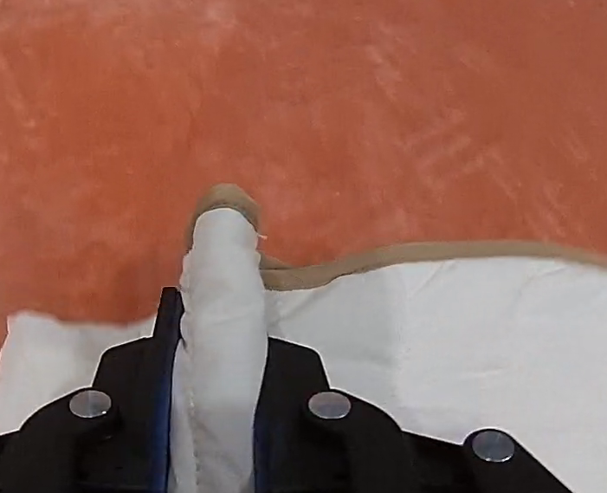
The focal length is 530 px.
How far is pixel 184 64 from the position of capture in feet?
1.023

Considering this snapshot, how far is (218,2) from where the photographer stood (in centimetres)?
35.7

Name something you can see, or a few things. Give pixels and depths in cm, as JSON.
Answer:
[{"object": "cream quilted garment", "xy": [513, 380], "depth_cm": 23.7}]

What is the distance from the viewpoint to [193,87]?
30.3cm

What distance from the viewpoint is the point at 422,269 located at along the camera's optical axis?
0.264 meters

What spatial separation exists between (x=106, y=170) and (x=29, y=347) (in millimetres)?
105

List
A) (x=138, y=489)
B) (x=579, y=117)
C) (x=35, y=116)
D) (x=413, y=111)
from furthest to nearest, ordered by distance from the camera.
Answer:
(x=579, y=117)
(x=413, y=111)
(x=35, y=116)
(x=138, y=489)

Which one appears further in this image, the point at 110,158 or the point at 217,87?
the point at 217,87

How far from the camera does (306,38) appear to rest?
367 millimetres

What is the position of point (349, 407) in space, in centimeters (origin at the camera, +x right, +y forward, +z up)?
(0.8, 8.3, -2.6)

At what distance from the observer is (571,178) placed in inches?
15.27

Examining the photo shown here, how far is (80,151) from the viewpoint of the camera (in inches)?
9.98

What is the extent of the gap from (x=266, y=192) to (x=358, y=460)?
0.222 metres

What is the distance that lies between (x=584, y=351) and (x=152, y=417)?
0.260m

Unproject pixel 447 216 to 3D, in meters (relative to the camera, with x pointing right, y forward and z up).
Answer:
(0.089, 0.322, 0.017)

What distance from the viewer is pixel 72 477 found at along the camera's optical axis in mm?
62

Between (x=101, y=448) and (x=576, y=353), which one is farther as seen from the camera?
(x=576, y=353)

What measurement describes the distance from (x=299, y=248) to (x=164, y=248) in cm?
6.9
